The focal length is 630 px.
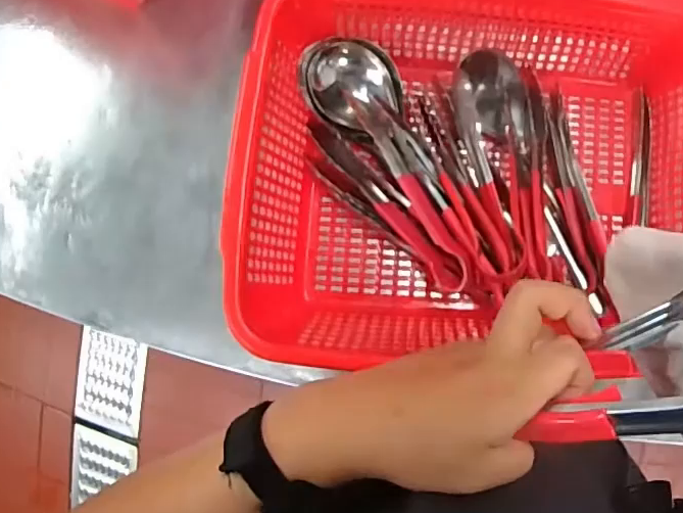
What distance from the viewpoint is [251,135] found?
52.7 centimetres

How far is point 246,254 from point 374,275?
15.3 cm

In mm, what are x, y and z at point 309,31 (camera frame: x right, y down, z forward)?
(-45, -243, 666)

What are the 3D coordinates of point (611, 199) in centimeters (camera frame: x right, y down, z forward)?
(27.6, -5.7, 60.1)

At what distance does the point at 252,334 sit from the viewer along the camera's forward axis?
0.517 meters

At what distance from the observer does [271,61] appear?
1.766ft

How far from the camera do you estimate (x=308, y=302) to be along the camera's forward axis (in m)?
0.617

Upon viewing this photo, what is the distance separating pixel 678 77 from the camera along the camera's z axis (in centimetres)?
52.8

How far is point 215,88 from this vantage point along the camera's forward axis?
668 mm

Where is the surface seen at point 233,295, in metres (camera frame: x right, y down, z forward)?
(-0.091, 0.032, 0.517)

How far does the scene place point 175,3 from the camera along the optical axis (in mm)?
689

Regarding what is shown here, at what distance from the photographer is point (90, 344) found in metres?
1.527

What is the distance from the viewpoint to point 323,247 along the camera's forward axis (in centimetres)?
63.9
